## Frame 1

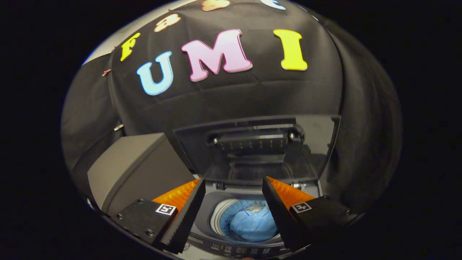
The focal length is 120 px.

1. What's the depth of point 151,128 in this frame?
About 81.9 cm.
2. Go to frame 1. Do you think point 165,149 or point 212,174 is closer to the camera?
Point 165,149, I think.
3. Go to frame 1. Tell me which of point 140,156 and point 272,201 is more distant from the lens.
I'd go with point 140,156.
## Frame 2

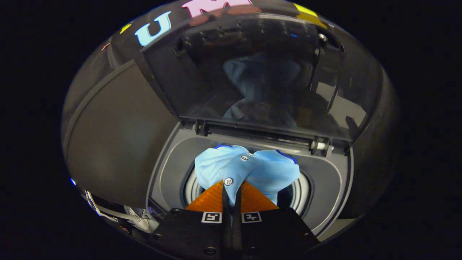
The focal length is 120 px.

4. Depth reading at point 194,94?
Looks like 20.2 cm.
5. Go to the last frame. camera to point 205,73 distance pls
Its depth is about 15.7 cm.
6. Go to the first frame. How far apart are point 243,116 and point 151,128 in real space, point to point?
75.5 cm
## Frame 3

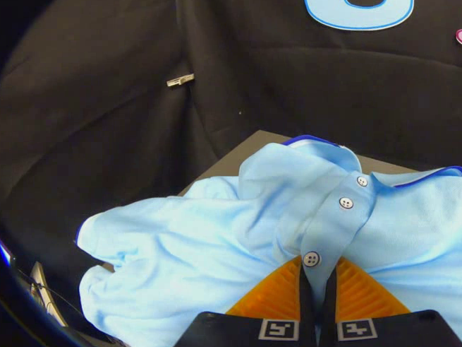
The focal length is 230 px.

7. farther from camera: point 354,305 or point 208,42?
Point 208,42 is the farther one.
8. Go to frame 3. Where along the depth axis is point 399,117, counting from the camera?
Maybe 49.3 cm.
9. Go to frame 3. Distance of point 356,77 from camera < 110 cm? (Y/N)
Y
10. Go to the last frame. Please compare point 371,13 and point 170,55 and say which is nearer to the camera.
Point 371,13 is closer.
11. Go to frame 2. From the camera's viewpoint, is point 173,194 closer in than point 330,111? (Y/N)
N
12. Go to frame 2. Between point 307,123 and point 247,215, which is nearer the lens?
It's point 247,215.
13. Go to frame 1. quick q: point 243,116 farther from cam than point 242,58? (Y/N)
Y
